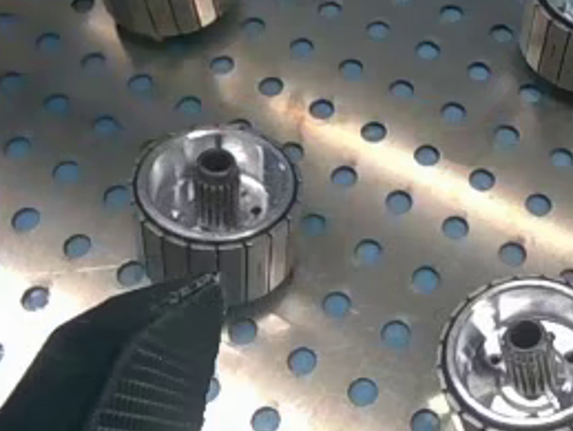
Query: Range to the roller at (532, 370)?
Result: Approximately 0.178 m.
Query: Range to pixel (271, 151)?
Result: Approximately 0.217 m.
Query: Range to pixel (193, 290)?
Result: Approximately 0.099 m.
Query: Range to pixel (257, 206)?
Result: Approximately 0.213 m.
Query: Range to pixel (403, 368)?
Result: Approximately 0.210 m.
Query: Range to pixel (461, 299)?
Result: Approximately 0.217 m.
